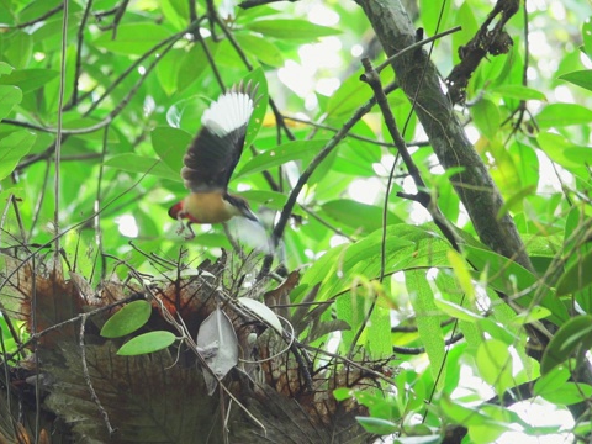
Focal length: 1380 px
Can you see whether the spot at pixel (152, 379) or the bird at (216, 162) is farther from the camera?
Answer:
The bird at (216, 162).
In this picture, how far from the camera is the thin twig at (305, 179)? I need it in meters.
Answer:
Around 1.575 m.
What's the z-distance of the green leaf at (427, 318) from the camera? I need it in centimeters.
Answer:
Around 158.7 cm.
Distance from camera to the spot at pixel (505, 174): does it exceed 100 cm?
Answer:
Yep.
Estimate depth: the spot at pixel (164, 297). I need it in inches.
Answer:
Around 57.5 in.
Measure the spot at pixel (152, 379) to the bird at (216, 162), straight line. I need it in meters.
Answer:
Around 0.396 m.
